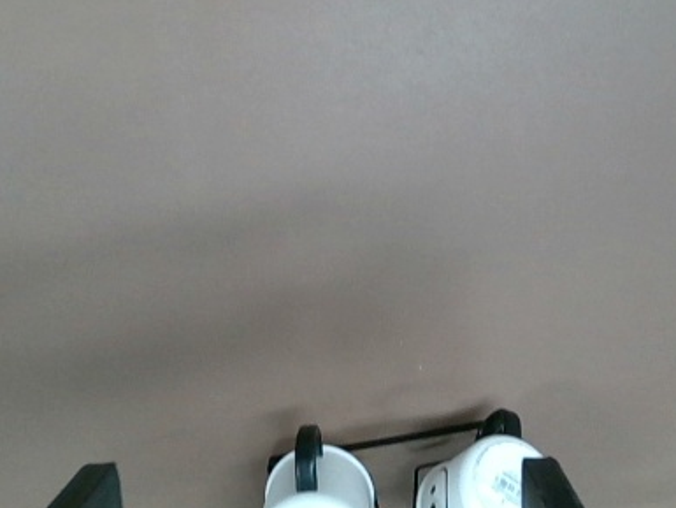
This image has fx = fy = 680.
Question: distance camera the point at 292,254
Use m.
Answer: Around 0.622 m.

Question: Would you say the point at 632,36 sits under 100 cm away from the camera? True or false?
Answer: True.

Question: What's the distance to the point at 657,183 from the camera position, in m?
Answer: Around 0.598 m.

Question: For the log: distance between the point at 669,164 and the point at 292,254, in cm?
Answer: Around 35.0 cm.

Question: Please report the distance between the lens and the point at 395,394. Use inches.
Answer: Around 25.6 in.

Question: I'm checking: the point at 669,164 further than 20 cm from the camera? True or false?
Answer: True.

